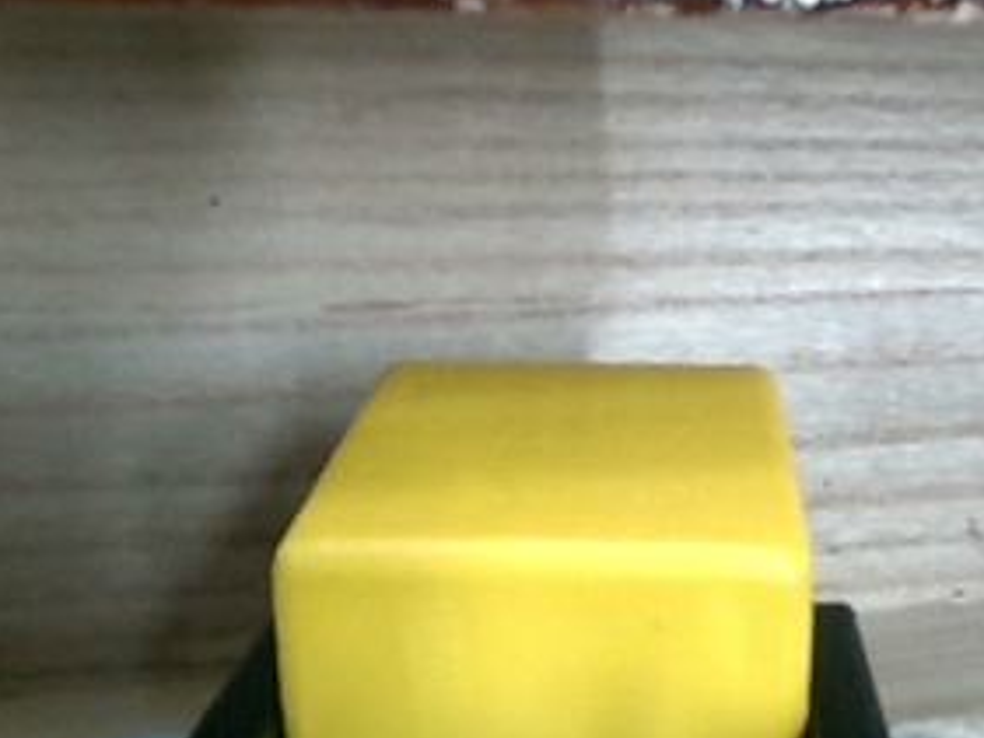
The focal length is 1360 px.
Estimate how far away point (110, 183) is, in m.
0.206
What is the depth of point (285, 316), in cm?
21.2
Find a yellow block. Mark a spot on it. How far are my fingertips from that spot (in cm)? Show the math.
Where the fingertips would meet: pixel (574, 676), depth ≈ 16.4 cm
Yellow block: pixel (541, 571), depth ≈ 12.4 cm
Ahead = object depth − fingertip depth = 12.4 − 16.4 = -4.0 cm
Right of the fingertips ≈ 0.0 cm
Down from the fingertips ≈ -2.4 cm
Total distance = √(ahead² + right² + down²) = √((-4.0)² + 0.0² + (-2.4)²) = 4.7 cm
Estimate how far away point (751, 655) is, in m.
0.125
